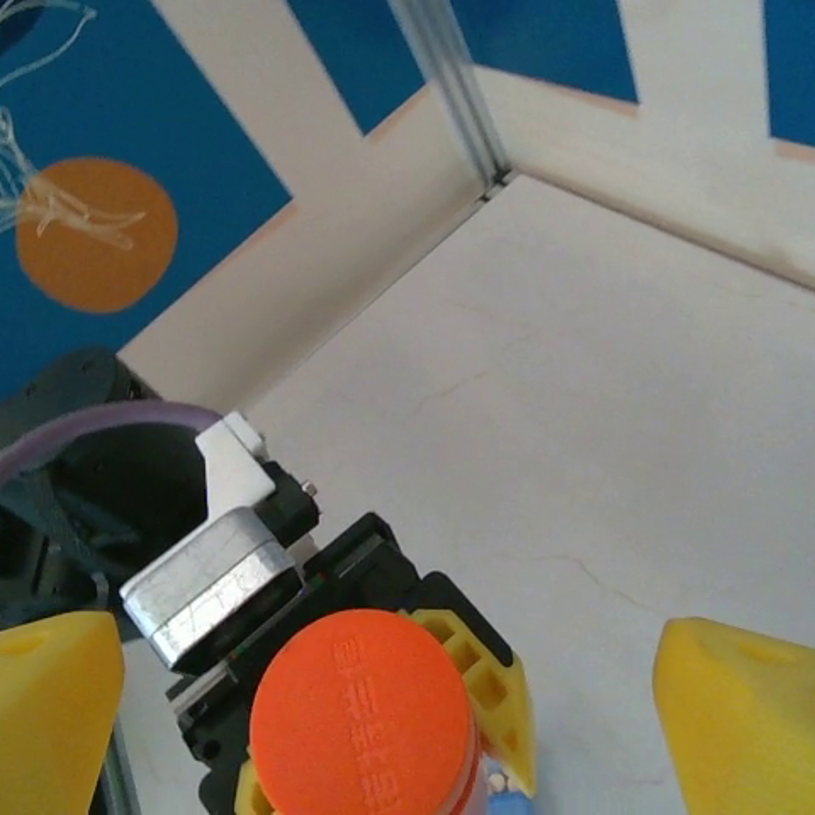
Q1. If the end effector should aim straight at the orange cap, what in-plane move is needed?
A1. left 1 centimeter, then down 5 centimeters

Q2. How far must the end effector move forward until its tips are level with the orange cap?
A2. 3 centimeters

